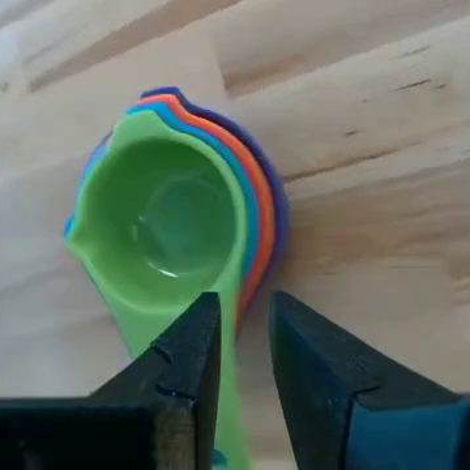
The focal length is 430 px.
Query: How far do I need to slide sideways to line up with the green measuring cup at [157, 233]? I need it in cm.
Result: left by 3.2
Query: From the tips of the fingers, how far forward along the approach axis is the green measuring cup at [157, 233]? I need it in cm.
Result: 7.0
